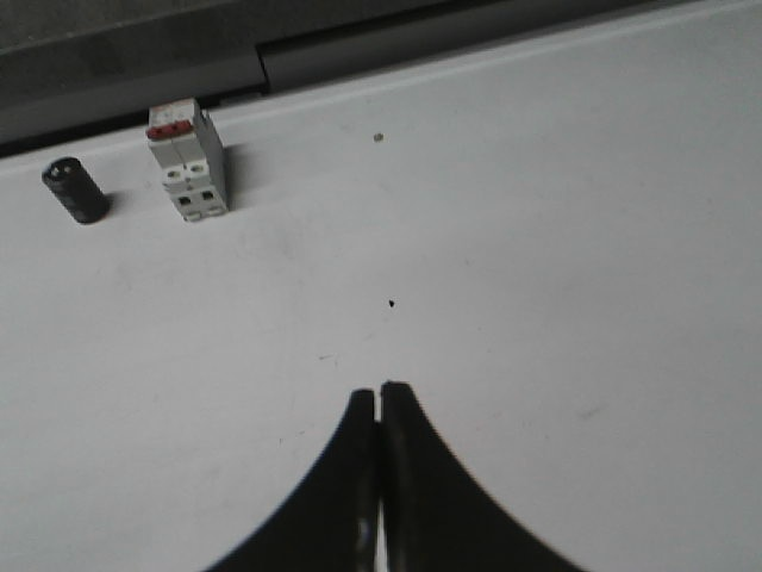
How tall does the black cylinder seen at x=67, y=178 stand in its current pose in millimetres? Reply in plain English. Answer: I'd say 52 mm.
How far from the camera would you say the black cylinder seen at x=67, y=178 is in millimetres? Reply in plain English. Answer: Roughly 437 mm.
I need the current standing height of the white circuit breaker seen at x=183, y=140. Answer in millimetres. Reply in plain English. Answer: Its top is 74 mm up.
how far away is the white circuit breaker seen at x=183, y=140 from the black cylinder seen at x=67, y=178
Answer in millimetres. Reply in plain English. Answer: roughly 95 mm
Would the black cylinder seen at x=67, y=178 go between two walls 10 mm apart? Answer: No
